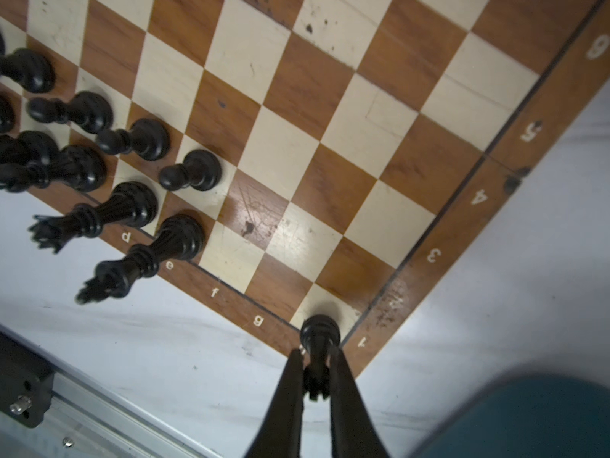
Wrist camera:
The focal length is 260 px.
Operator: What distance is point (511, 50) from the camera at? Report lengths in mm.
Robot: about 74mm
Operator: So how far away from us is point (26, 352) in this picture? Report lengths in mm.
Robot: about 207mm
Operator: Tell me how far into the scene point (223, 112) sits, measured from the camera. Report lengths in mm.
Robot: about 99mm
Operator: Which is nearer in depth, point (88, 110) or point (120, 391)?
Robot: point (88, 110)
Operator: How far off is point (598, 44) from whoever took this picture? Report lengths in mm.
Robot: about 69mm
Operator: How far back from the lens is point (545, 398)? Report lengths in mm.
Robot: about 107mm
